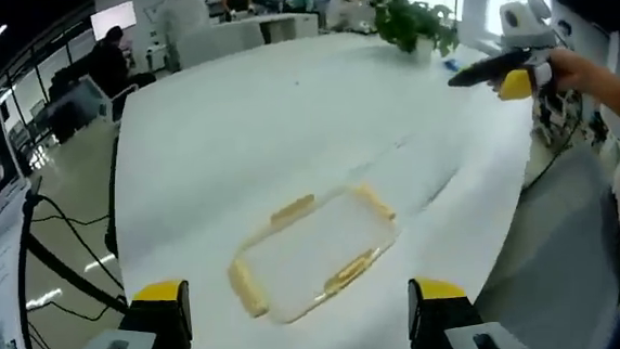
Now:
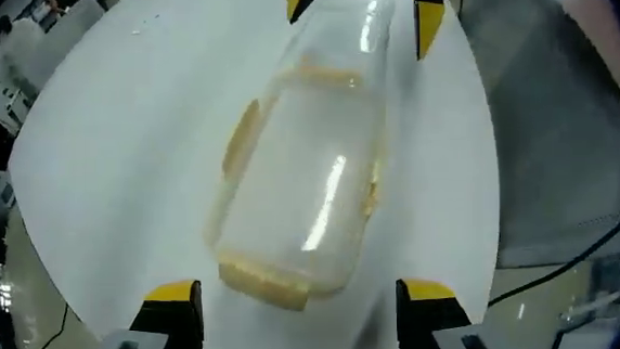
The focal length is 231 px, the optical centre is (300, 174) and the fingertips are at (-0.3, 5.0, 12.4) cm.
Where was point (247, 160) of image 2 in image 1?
[289, 224]
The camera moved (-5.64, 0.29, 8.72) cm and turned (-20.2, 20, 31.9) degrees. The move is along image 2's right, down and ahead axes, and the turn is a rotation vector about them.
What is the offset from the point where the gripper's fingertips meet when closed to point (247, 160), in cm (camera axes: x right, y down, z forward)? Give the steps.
Same point in image 1: (289, 224)
Lens distortion: small
Corrected for the turn = (289, 224) rotated by (20.2, -20, -31.9) degrees = (215, 167)
Disparity in x = 215 - 247 = -32 px
Pixels from centre = 215 - 300 = -85 px
Depth = (focal length * move right - pixels from centre * move ahead) / disparity = (231 * (-5.64) - (-85) * 8.72) / (-32) = (-1302.84 - (-741.2)) / (-32) = -561.64 / (-32) = 17.6 cm
Right of the camera = (x - centre x) * depth / focal length = (247 - 300) * 17.6 / 231 = -4.0 cm
Down from the camera = (y - centre y) * depth / focal length = (160 - 174) * 17.6 / 231 = -1.1 cm
From the fingertips = (right, down, depth) - fingertips = (-4.0, -1.1, 17.6) - (-0.3, 5.0, 12.4) = (-3.7, -6.1, 5.2) cm
Between the fingers? no
